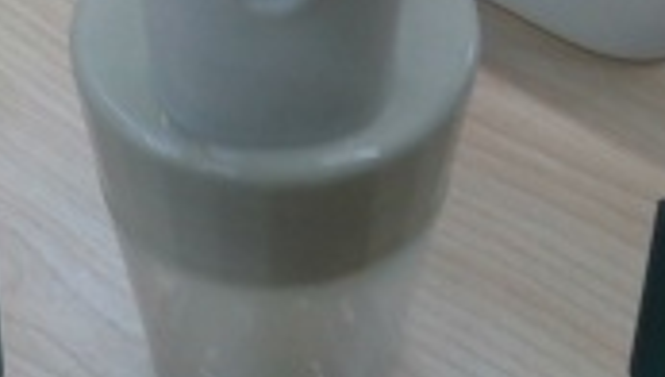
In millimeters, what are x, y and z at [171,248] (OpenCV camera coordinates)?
(-26, 9, 131)

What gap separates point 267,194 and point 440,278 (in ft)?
0.368

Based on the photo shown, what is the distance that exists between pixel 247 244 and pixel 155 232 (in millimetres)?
16

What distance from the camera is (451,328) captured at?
8.34 inches

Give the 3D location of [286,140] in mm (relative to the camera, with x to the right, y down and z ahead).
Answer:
(-6, -6, 112)

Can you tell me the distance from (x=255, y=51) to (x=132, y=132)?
0.97 inches

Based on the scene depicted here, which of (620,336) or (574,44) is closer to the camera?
(620,336)

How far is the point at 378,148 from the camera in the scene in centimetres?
11.6

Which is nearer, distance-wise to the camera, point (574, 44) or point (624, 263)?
point (624, 263)

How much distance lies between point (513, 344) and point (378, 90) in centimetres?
11.5

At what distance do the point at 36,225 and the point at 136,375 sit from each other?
0.053m

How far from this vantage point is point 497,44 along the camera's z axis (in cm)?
26.5

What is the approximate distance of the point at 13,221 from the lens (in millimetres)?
222

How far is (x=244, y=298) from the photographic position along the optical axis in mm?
138

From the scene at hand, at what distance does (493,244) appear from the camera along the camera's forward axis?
226mm

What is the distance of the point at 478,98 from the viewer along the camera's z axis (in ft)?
0.831

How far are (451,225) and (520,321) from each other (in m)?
0.031

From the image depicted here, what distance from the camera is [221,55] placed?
0.335ft

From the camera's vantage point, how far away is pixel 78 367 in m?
0.201

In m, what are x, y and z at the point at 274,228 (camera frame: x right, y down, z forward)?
(-0.009, 0.006, 0.122)
